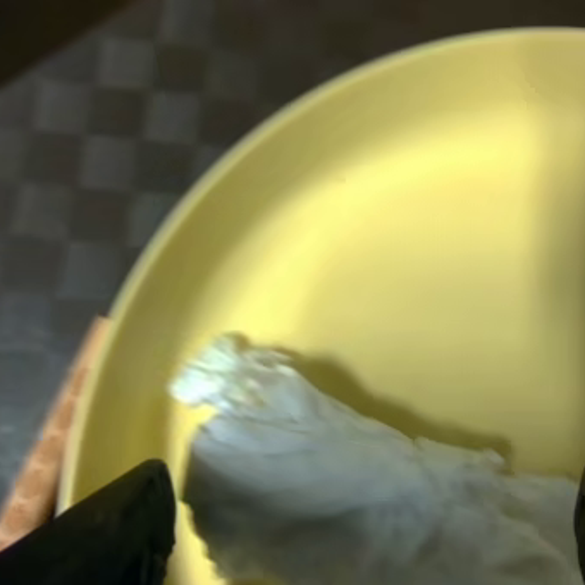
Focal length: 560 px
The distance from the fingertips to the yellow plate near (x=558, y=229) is 0.077 meters.
